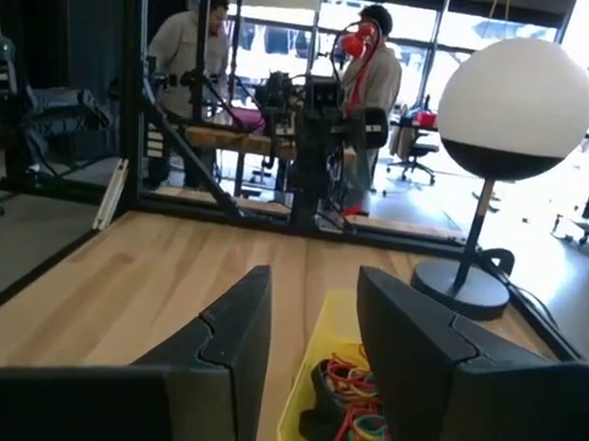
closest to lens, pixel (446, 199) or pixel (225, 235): pixel (225, 235)
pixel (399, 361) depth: 8.1 centimeters
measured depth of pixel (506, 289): 67.2 centimeters
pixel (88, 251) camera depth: 63.2 centimeters
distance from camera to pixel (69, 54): 265.5 centimeters
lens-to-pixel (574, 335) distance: 220.5 centimeters
